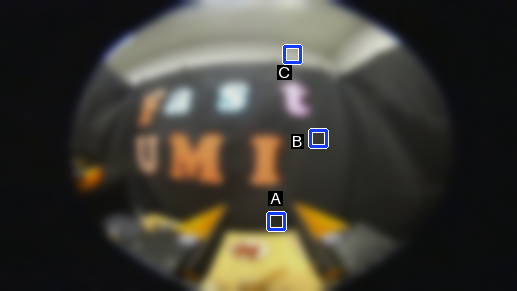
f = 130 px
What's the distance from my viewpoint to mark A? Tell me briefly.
Around 70.8 cm.
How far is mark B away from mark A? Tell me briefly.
It comes to 68.1 cm.
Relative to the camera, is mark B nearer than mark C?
Yep
